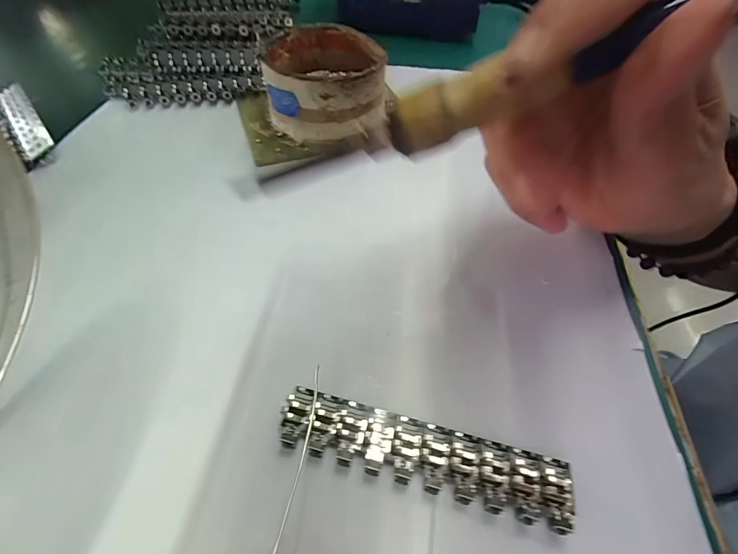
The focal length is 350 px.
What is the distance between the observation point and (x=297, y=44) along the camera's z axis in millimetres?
256

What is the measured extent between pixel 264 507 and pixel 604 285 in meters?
0.187

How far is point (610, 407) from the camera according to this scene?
0.499 ft

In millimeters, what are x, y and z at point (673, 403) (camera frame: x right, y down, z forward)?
(133, 55, 153)

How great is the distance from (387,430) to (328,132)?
187mm

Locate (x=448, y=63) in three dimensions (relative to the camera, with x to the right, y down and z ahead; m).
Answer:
(0.086, -0.230, 0.379)

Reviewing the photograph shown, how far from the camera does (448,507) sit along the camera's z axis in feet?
0.410

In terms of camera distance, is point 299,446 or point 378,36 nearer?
point 299,446

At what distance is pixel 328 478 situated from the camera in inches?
5.12

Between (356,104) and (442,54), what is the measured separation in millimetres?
204

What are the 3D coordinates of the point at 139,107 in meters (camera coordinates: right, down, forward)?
(-0.167, -0.123, 0.256)

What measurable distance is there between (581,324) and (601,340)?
0.011m

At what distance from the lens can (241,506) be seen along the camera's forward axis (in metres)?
0.122

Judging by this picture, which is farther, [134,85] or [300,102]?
[134,85]

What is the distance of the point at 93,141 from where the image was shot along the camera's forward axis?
0.231 m

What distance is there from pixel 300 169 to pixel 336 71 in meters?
0.195

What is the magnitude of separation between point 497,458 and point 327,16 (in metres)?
0.426

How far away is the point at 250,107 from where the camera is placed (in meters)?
0.263

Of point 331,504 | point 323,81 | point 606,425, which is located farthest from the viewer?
point 323,81

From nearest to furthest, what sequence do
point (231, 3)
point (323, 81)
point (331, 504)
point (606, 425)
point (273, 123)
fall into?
point (331, 504) < point (606, 425) < point (323, 81) < point (273, 123) < point (231, 3)

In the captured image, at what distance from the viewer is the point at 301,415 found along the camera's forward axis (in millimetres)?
140

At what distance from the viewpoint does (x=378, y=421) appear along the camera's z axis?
0.463ft
